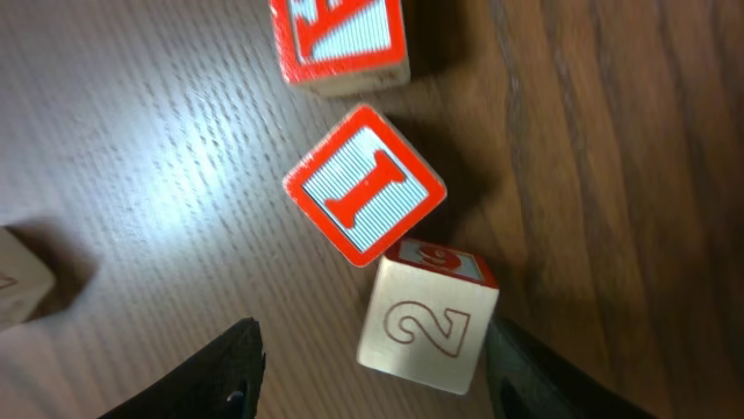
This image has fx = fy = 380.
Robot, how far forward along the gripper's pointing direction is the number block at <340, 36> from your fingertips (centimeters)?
2 cm
